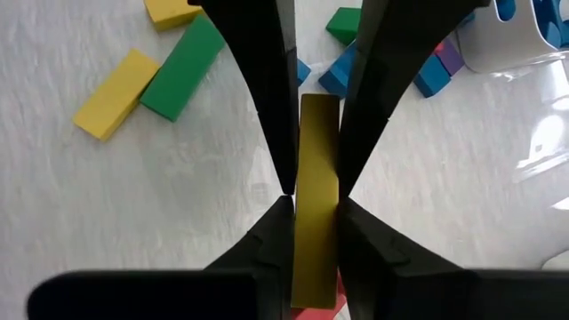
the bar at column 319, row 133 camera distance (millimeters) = 107
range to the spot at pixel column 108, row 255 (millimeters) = 234
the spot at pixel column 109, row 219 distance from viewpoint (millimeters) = 236
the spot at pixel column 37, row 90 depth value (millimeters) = 228
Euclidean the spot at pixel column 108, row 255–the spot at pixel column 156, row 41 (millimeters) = 184
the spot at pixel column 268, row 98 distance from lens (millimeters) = 88
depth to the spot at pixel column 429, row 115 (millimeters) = 314
